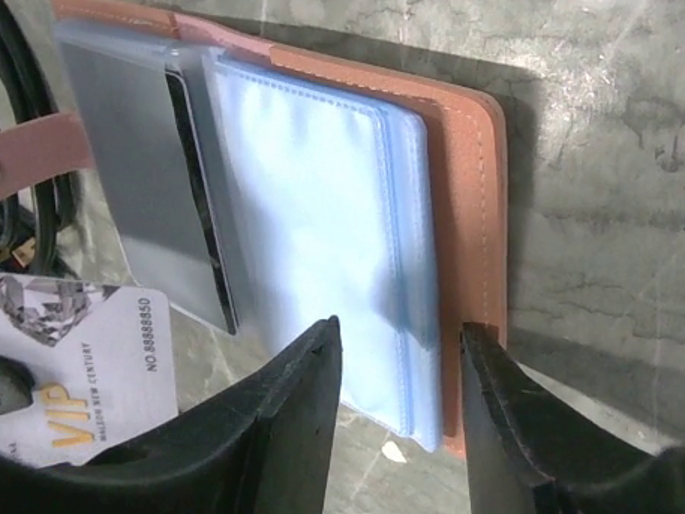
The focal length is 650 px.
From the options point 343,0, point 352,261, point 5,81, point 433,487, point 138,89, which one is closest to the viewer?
point 343,0

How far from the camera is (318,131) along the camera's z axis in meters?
0.14

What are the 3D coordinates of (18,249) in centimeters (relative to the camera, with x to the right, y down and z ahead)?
(-15.5, -0.4, 33.5)

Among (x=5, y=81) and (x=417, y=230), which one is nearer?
(x=417, y=230)

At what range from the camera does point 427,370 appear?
152 millimetres

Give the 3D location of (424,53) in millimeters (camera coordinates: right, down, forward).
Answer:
(16, -39, 124)

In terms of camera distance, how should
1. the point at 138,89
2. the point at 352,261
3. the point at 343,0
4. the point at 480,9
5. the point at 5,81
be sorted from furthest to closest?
the point at 5,81, the point at 138,89, the point at 352,261, the point at 343,0, the point at 480,9

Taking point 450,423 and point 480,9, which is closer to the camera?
point 480,9

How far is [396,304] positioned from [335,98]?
48 mm

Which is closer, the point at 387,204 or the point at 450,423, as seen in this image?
the point at 387,204

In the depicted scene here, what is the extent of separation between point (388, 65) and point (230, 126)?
1.94 inches

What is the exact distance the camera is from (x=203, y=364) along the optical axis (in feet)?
0.92

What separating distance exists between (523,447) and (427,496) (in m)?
0.14

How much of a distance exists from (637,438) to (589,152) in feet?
0.21

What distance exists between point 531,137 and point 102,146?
141 mm

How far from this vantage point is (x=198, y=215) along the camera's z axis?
0.19 metres

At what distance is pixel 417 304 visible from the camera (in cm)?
14.3

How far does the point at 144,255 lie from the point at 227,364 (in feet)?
0.20

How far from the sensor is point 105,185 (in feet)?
0.72

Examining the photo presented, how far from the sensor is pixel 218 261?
0.631 ft

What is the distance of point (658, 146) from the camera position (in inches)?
3.93

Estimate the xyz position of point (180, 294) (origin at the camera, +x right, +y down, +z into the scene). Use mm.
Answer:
(-52, 12, 221)

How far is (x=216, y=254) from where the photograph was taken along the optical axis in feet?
0.62
